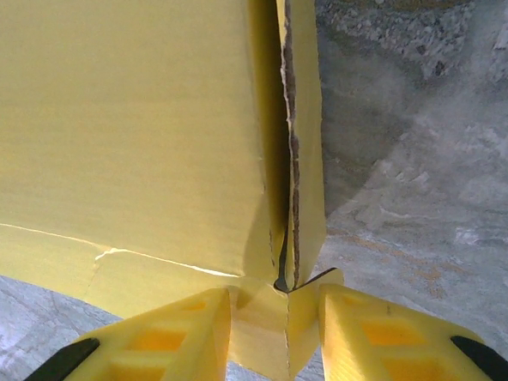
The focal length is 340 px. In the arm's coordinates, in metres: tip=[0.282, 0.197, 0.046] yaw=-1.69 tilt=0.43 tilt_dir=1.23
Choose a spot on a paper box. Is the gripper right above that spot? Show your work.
Paper box: at (123, 114)
Going straight down, the gripper lands at: (274, 302)
Gap right in the picture: about -0.052 m
Gap up in the picture: about 0.049 m
Picture right, in the arm's axes = (cos(yaw), sin(yaw)) = (cos(-1.69), sin(-1.69)) = (-0.119, -0.993)
Picture up, in the arm's axes = (-sin(yaw), cos(yaw)) = (0.993, -0.119)
Move = gap right * picture right + gap up * picture up = -0.052 * (-0.119, -0.993) + 0.049 * (0.993, -0.119) = (0.055, 0.046) m
Goal = tip + move = (0.282, 0.197) + (0.055, 0.046) = (0.337, 0.243) m
Length of the move = sqrt(0.055^2 + 0.046^2) = 0.072 m
Lined up (within 0.02 m)? 0.072 >= 0.02, so no
